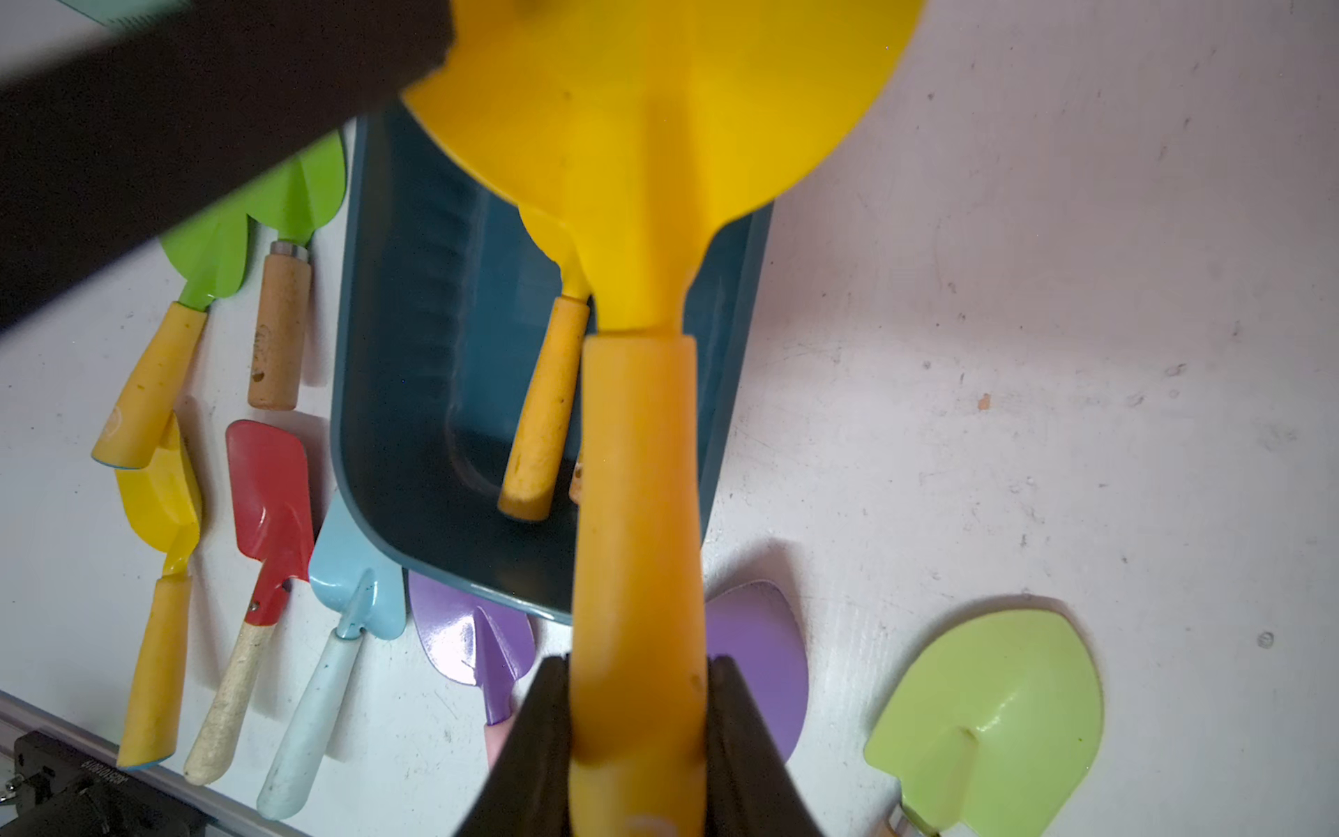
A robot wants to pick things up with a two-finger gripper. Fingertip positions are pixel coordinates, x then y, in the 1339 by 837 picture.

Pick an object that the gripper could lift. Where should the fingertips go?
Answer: [[250, 341], [334, 344]]

